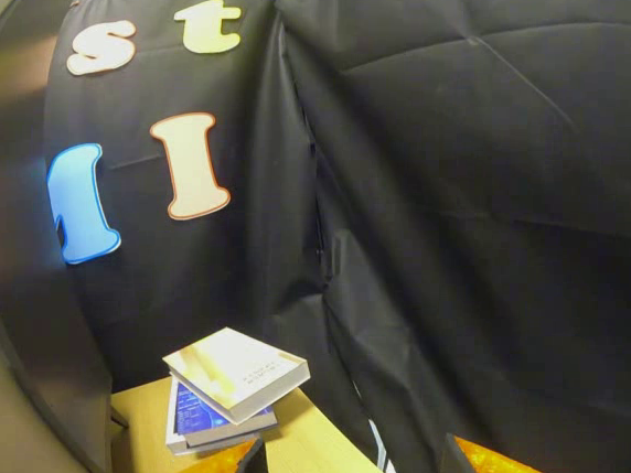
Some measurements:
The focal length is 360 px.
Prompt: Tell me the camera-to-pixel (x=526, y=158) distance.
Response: 17.0 in

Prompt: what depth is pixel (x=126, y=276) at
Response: 29.1 in

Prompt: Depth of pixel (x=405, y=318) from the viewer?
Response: 29.5 in

